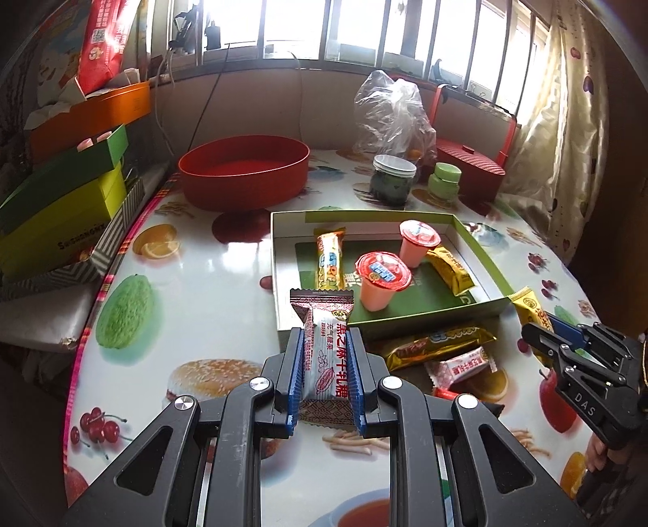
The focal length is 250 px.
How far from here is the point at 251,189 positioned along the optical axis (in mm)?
299

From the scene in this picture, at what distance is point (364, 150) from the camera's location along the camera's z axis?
455 mm

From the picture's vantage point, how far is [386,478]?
12.4 centimetres

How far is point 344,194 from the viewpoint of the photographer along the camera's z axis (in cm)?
37.8

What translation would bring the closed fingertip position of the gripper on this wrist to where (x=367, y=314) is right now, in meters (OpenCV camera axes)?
(0.041, 0.003, 0.089)

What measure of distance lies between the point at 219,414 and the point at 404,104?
0.504 metres

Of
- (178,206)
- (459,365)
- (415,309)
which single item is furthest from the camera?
(178,206)

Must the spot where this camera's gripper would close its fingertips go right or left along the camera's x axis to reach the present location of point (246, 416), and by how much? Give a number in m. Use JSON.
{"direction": "left", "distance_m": 0.022}

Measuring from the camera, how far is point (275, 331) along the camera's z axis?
0.661 feet

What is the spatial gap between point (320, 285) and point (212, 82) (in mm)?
520

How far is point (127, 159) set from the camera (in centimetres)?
35.6

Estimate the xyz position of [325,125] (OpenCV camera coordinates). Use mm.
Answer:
(7, -345, 514)

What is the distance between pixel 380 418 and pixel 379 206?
33.8 centimetres

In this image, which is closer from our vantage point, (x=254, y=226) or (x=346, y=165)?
(x=254, y=226)

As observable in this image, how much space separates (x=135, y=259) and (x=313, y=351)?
258mm

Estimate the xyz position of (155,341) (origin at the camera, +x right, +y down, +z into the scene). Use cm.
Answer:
(-14.4, 6.0, 17.5)

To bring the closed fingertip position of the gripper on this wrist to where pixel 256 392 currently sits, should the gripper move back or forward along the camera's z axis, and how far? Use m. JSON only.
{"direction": "back", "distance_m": 0.058}

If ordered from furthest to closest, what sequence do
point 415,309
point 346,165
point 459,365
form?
1. point 346,165
2. point 415,309
3. point 459,365

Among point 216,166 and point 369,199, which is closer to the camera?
point 369,199

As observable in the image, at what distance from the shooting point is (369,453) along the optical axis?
0.139m

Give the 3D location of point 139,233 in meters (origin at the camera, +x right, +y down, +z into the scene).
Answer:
(-0.250, -0.053, 0.271)

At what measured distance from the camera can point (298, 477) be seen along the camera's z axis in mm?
123

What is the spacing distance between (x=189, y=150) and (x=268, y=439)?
59.0cm

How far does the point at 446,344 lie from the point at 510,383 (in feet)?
0.314

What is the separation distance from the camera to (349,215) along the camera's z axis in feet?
0.919

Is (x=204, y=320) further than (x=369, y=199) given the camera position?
No

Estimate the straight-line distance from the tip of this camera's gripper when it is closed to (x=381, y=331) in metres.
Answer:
0.071
